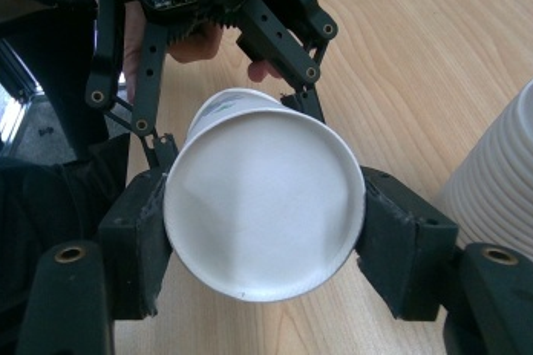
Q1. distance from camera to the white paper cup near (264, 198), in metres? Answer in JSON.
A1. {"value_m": 0.086}

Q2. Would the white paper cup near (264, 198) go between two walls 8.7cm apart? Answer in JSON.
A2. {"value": true}

